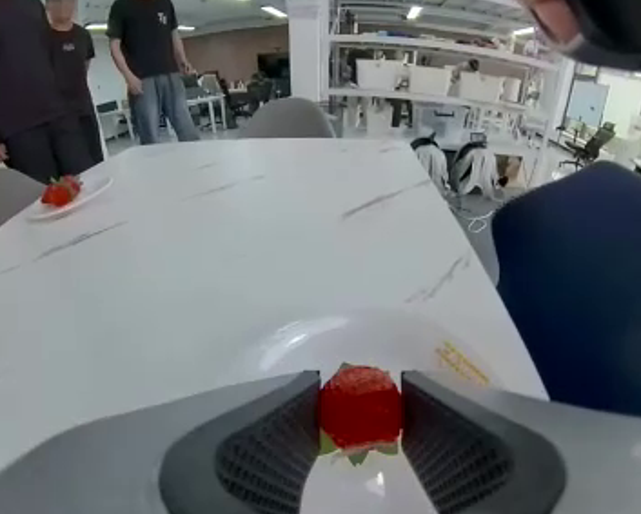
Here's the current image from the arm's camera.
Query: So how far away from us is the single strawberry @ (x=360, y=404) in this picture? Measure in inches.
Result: 3.7 inches
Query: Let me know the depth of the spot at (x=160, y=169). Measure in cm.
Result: 46.6 centimetres
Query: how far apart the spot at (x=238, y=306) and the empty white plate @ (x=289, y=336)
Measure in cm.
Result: 5.0 centimetres
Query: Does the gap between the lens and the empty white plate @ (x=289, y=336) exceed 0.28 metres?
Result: No
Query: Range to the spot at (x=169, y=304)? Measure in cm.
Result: 20.2 centimetres
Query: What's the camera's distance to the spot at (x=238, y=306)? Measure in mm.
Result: 199 millimetres
